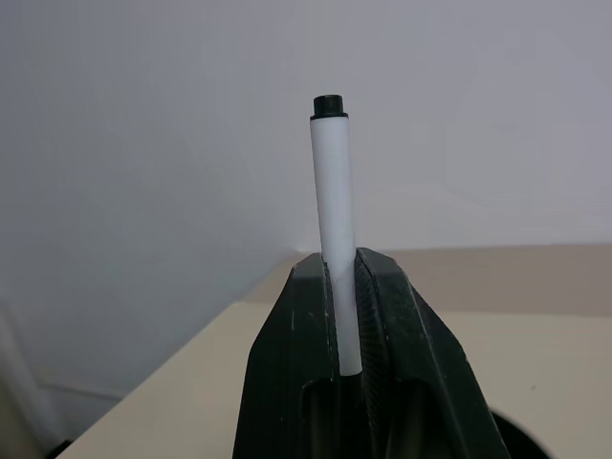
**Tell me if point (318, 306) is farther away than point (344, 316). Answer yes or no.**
No.

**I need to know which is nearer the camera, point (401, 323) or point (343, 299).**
The closer one is point (401, 323).

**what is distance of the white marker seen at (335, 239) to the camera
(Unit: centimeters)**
9.4 cm, roughly.

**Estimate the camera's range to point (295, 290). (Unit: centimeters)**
7.7 cm.

